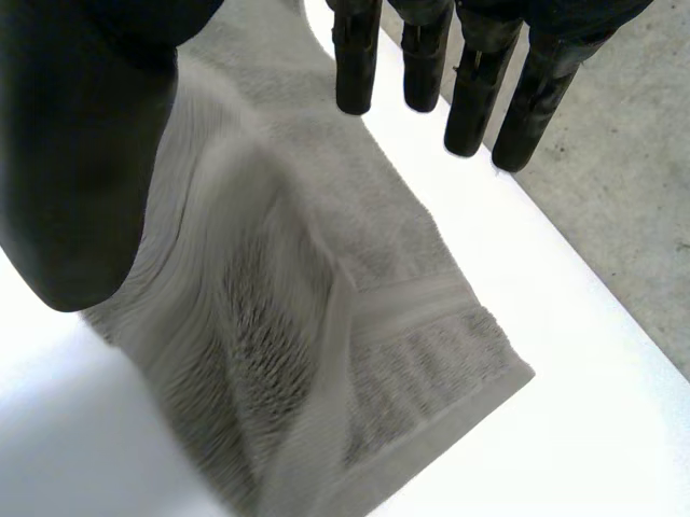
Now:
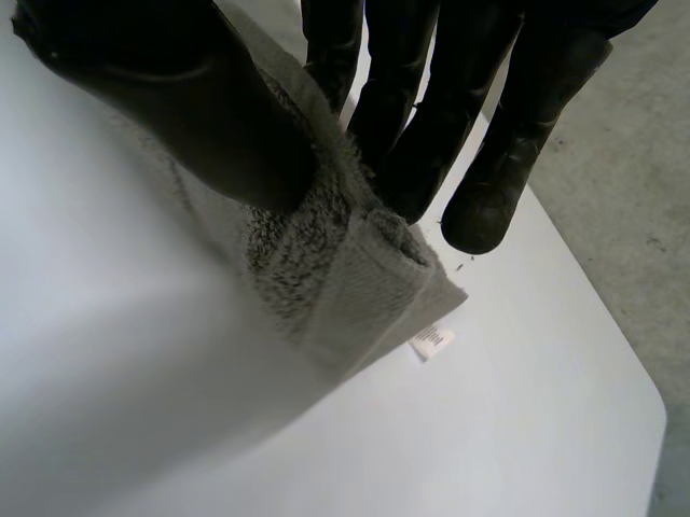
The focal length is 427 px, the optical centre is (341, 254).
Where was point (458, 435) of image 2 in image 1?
out of view
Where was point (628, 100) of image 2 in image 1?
[632, 97]
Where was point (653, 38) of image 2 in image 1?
[651, 27]
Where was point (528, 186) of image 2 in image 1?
[532, 202]
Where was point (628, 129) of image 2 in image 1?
[636, 128]
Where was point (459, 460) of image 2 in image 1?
out of view
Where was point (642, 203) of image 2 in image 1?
[664, 206]
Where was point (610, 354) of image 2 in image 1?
[662, 384]
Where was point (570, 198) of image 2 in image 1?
[581, 210]
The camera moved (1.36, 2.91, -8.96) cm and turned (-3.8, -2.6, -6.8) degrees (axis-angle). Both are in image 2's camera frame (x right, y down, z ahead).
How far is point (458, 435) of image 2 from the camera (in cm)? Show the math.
Match in image 1: out of view, so can't triangulate
Estimated depth ~ 32.7 cm
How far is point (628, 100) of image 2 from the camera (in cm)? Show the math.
Match in image 1: (632, 97)
Lens distortion: small
Corrected for the turn = (632, 97) rotated by (3.8, 2.6, 6.8) degrees = (689, 97)
Shift in x = 689 - 628 = 61 px
Pixels from centre = 689 - 341 = 348 px
Depth = (focal length * move right - pixels from centre * move ahead) / shift = (427 * 1.36 - 348 * (-8.96)) / 61 = (580.72 - (-3118.08)) / 61 = 3698.8 / 61 = 60.6 cm
